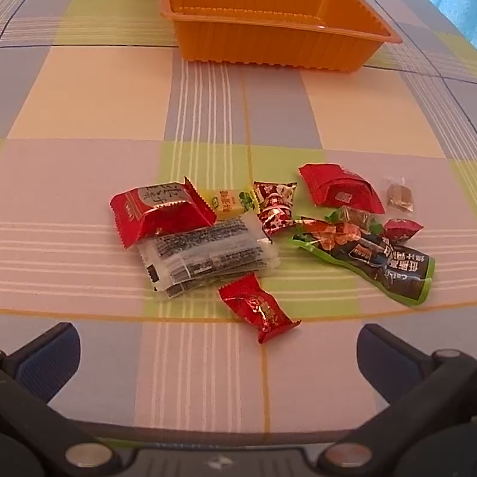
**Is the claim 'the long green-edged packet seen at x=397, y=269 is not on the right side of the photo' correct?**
no

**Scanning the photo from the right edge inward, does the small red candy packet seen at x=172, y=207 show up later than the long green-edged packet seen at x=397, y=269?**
yes

